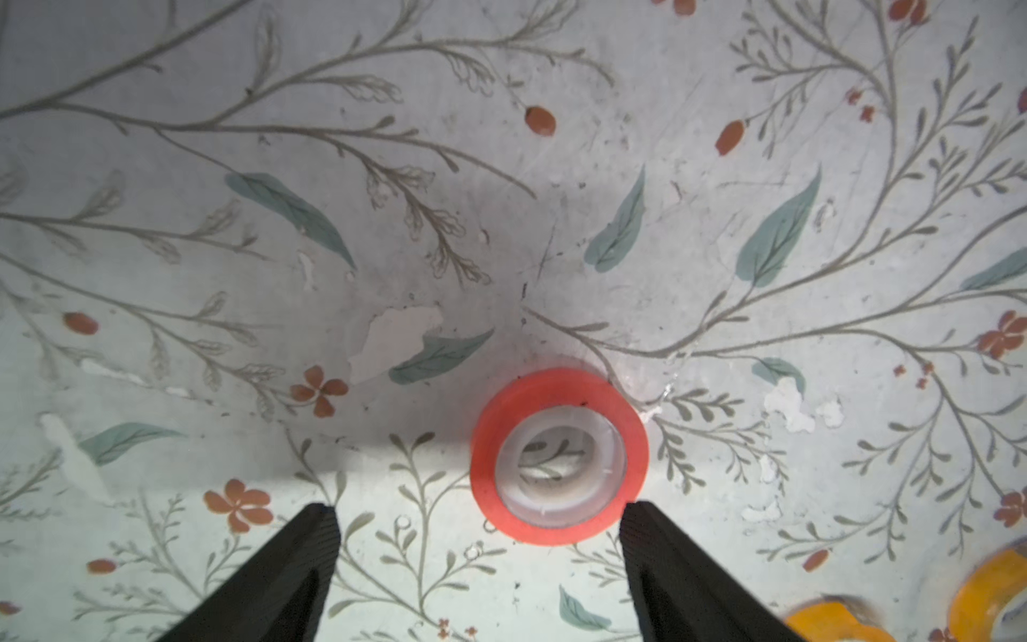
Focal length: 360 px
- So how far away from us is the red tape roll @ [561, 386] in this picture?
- The distance from the camera to the red tape roll @ [561, 386] is 10.2 centimetres.
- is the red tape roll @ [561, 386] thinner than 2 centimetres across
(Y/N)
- N
